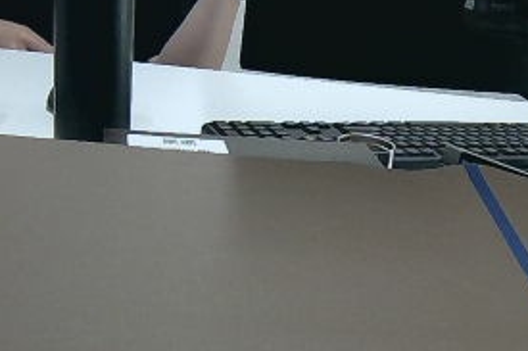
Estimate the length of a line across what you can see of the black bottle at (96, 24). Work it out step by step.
Physical size ≈ 6.8 cm
Opposite edges: (54, 24), (133, 24)
Size in pixels = 133 − 54 = 79 px
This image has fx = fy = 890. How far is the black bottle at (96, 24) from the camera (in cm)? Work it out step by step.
Depth = focal length × physical size / size in pixels = 890 × 6.8 / 79 = 76.6 cm
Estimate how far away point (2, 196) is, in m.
0.489
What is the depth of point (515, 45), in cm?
73.8
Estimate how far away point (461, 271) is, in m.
0.478
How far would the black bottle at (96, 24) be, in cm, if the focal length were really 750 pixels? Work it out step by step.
Depth = focal length × physical size / size in pixels = 750 × 6.8 / 79 = 64.6 cm
